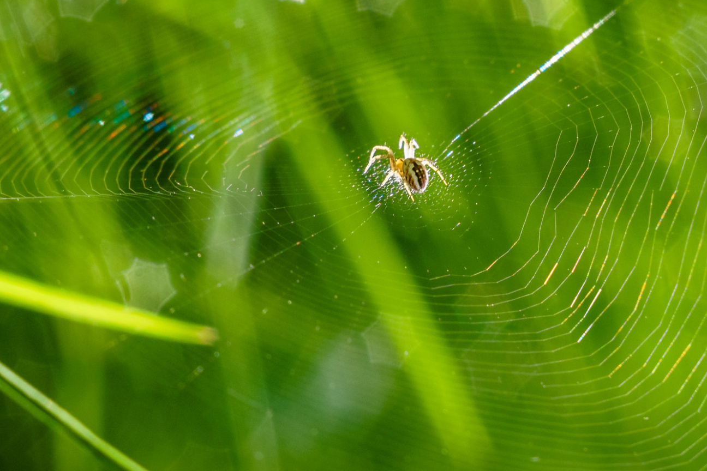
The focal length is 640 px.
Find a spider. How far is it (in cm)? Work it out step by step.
Pixel: (406, 166)
Edges: (372, 149), (448, 185)
Size in pixels = sqrt((448 - 372)^2 + (185 - 149)^2) = 84 px
Physical size: about 1.1 cm
Distance from the camera = focal length * physical size / size in pixels = 640 * 1.1 / 84 = 8.4 cm
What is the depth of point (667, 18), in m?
0.08
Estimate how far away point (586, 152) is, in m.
0.07
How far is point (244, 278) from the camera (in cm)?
6.6
